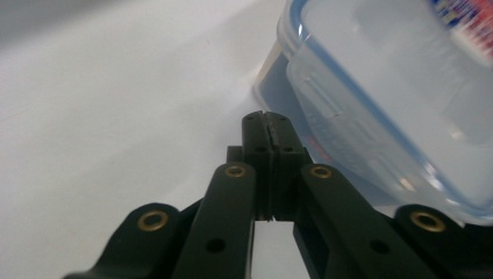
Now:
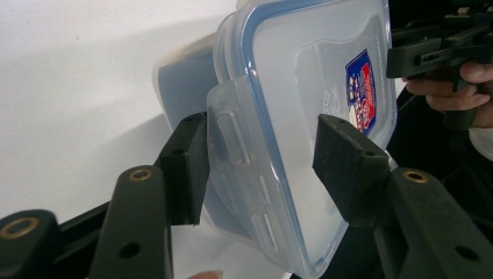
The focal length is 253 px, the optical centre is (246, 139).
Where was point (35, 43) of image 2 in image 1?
[181, 55]
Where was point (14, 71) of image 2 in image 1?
[173, 84]
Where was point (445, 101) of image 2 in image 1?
out of view
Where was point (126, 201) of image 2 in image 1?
on the gripper
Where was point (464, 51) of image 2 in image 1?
out of view
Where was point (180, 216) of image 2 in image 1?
on the gripper
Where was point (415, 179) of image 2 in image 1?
on the gripper
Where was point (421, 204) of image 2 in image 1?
on the gripper
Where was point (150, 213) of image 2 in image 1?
on the gripper
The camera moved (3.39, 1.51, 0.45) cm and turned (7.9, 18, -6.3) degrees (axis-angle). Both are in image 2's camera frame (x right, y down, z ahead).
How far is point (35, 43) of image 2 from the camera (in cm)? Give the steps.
Match in image 1: (181, 55)
Lens distortion: small
With the camera's turn undone = (181, 55) rotated by (-7.9, -18, 6.3) degrees = (100, 72)
Disparity in x = 100 - 35 = 65 px
Pixels from centre = 100 - 246 = -146 px
Depth = (focal length · move right - pixels from centre · move ahead) / disparity = (253 · 3.39 - (-146) · 0.45) / 65 = (857.67 - (-65.7)) / 65 = 923.37 / 65 = 14.2 cm
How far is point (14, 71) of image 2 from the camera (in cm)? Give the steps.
Match in image 1: (173, 84)
Lens distortion: small
With the camera's turn undone = (173, 84) rotated by (-7.9, -18, 6.3) degrees = (84, 101)
Disparity in x = 84 - 14 = 70 px
Pixels from centre = 84 - 246 = -162 px
Depth = (focal length · move right - pixels from centre · move ahead) / disparity = (253 · 3.39 - (-162) · 0.45) / 70 = (857.67 - (-72.9)) / 70 = 930.57 / 70 = 13.3 cm
